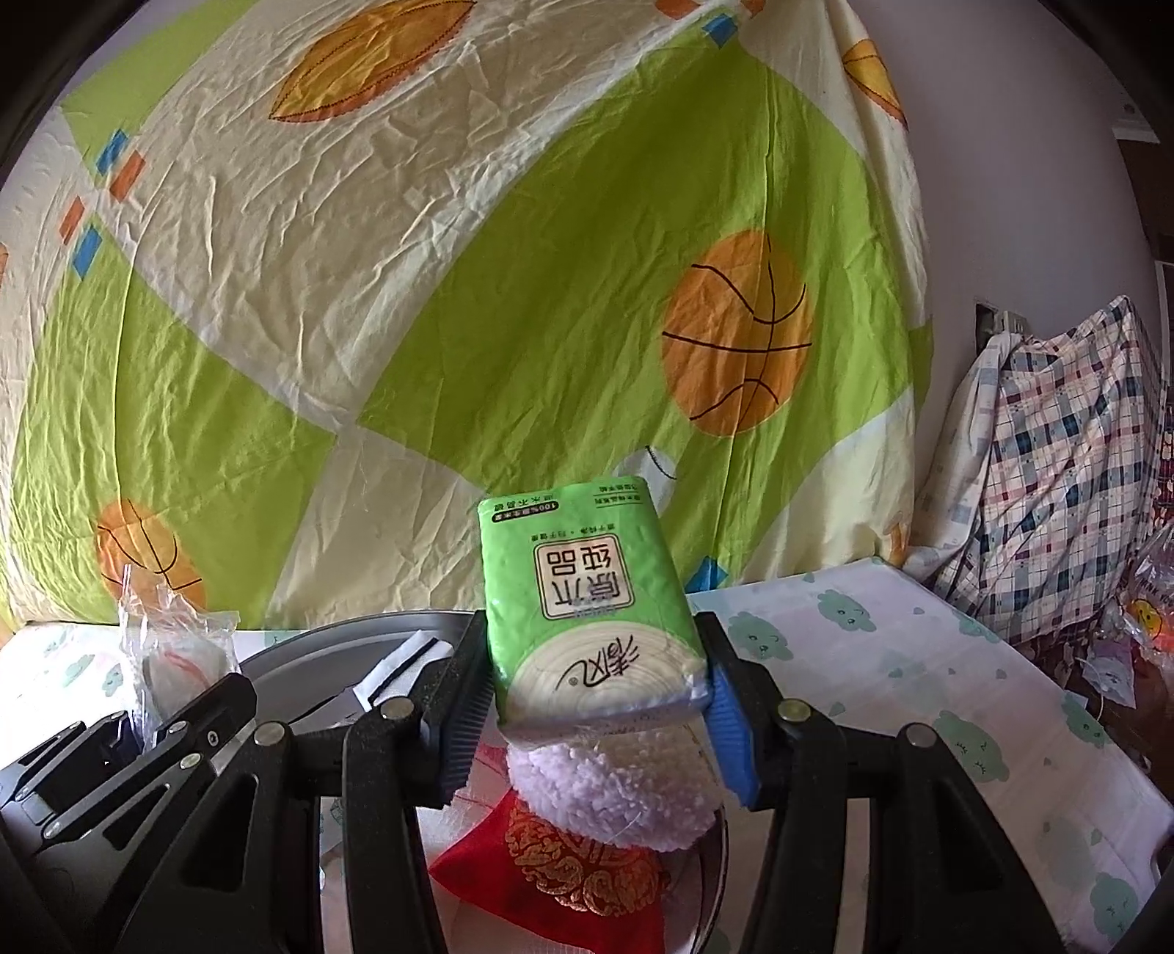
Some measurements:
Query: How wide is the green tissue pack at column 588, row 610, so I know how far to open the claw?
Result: 1.9 inches
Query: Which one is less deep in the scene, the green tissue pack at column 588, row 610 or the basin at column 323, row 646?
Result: the green tissue pack
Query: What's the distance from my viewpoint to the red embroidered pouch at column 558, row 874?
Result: 4.2 inches
